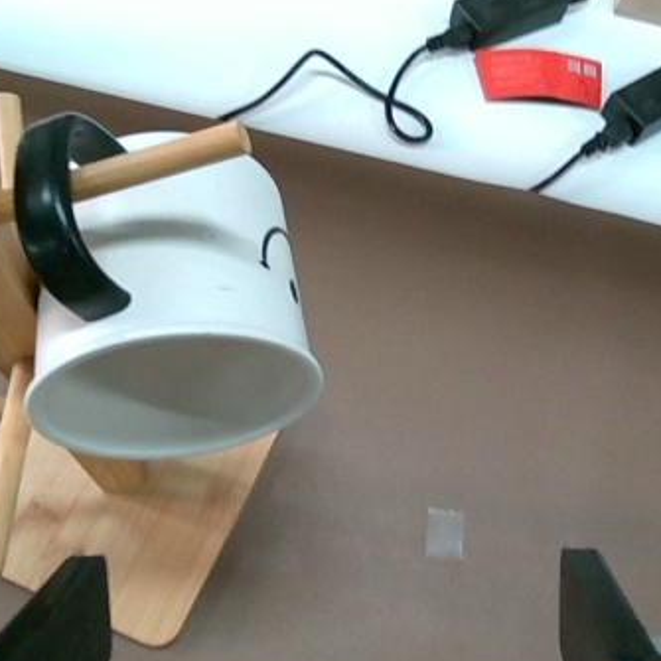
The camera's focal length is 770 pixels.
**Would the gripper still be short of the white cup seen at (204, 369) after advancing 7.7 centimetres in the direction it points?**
yes

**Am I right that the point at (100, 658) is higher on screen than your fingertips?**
no

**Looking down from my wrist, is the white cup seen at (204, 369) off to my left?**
yes

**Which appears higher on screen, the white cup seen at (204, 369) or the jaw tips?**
the white cup seen at (204, 369)

